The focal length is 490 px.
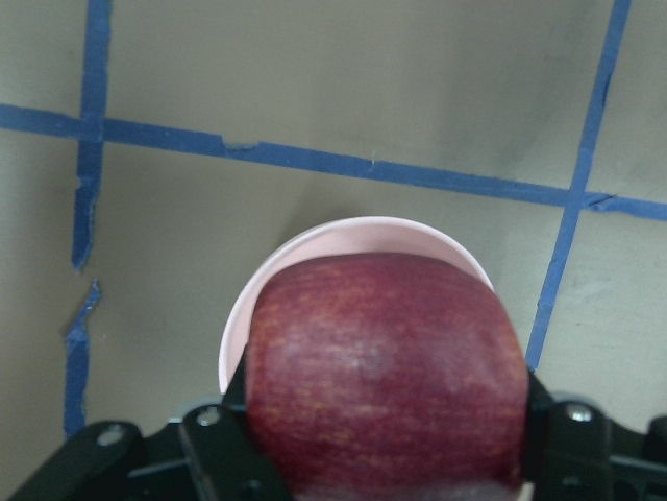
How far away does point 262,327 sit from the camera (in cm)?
12.3

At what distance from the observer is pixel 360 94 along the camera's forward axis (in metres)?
0.23

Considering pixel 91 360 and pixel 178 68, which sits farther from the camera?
pixel 91 360

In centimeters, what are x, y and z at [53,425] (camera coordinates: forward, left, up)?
(23.3, 13.8, -8.5)

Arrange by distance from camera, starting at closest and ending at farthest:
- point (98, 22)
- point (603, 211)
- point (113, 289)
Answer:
point (98, 22), point (113, 289), point (603, 211)

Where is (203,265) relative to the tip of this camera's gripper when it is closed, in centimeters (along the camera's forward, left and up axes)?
(7.2, 7.7, 3.1)

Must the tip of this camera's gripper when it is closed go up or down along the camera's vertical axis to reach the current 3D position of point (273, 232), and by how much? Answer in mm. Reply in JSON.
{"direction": "up", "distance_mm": 46}

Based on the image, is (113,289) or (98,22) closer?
(98,22)

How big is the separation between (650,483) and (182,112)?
0.20 meters

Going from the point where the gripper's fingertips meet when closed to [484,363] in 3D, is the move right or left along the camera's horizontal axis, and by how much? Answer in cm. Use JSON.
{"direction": "right", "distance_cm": 2.1}

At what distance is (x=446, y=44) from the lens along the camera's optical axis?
231 mm

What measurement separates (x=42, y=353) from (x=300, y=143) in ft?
0.51

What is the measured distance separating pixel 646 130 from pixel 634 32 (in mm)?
52

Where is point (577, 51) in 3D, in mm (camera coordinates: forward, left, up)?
(246, -119, 100)

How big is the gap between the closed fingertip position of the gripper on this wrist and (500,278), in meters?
0.13

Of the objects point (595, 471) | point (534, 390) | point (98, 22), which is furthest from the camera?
point (98, 22)

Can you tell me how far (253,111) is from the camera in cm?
22.0

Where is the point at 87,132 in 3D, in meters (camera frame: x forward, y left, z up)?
(0.207, 0.109, 0.050)

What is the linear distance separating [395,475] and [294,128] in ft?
0.53

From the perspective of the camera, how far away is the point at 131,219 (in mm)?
219

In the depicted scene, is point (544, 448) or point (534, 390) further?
point (534, 390)

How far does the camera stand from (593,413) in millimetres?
105

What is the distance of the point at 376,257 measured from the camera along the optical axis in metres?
0.13

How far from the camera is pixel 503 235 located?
26.1 centimetres

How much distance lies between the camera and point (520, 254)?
266mm

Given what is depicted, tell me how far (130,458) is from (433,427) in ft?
0.21

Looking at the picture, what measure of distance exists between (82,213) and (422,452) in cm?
18.1
